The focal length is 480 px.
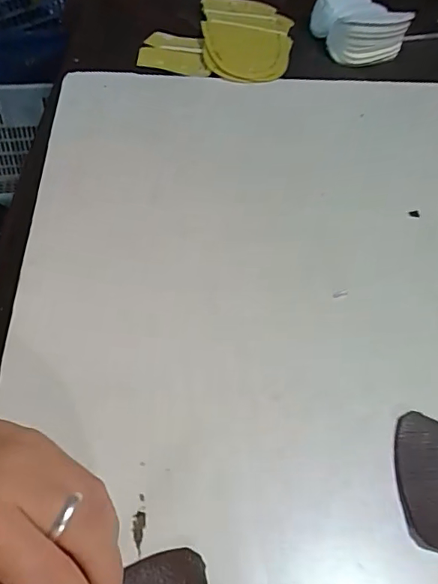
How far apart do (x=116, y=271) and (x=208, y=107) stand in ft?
0.687

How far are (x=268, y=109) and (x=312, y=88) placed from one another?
0.068 meters

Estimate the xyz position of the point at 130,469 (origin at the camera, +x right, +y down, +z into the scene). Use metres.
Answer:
(-0.048, 0.096, 0.261)

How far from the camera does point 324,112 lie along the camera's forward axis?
19.21 inches

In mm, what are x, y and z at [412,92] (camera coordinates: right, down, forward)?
(208, -217, 533)

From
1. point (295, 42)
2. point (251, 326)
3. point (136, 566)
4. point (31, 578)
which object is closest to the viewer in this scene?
point (31, 578)

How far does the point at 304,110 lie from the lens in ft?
1.593

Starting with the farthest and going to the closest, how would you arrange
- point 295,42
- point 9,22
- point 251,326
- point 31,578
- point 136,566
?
1. point 9,22
2. point 295,42
3. point 251,326
4. point 136,566
5. point 31,578

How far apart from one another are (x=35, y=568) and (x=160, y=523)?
0.277 ft

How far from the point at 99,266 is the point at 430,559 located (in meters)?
0.275

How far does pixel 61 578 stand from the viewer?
0.176m

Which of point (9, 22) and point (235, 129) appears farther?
point (9, 22)

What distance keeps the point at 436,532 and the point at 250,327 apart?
0.594ft

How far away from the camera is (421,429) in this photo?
0.297m

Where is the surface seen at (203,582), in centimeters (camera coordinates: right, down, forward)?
(-0.8, 13.9, 23.5)

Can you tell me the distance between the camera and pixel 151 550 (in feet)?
0.786

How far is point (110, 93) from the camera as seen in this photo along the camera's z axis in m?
0.481

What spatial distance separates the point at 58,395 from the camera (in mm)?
282

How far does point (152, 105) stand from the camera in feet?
1.579

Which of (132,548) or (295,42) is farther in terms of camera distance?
(295,42)

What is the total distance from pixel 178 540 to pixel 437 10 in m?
0.740

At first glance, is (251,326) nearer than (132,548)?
No

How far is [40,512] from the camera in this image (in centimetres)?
18.5
